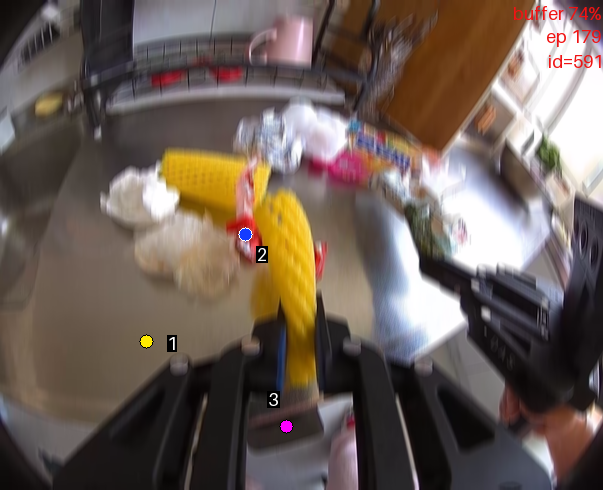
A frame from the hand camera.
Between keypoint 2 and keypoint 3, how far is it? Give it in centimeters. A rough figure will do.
61 cm.
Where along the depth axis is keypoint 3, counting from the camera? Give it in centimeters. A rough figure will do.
49 cm.
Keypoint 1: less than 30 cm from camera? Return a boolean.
True
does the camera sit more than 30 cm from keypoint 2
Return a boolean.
False
